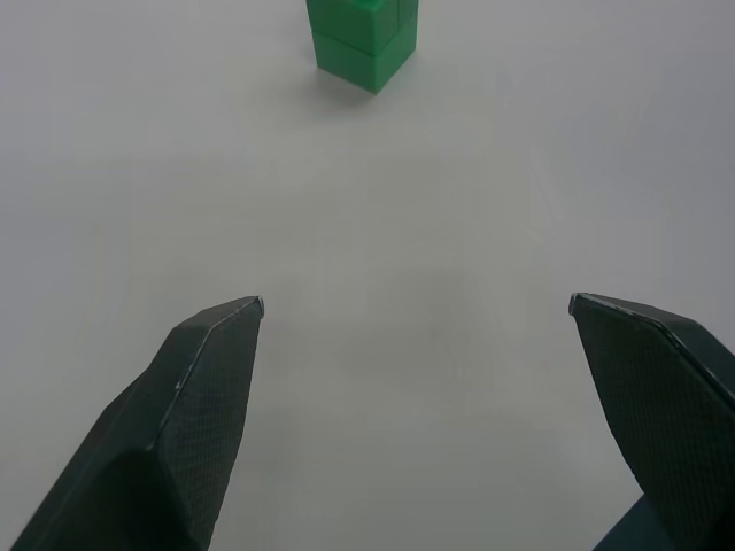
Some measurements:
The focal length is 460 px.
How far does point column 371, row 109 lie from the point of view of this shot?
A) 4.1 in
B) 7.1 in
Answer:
B
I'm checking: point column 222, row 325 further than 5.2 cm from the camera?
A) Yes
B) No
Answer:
A
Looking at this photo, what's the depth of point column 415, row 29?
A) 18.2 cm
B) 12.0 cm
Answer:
A
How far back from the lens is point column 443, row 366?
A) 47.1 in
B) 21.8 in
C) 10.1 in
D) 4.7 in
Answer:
D
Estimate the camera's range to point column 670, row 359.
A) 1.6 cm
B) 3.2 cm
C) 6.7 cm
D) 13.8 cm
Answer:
C
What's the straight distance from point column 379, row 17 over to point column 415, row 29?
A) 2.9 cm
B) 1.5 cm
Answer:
A
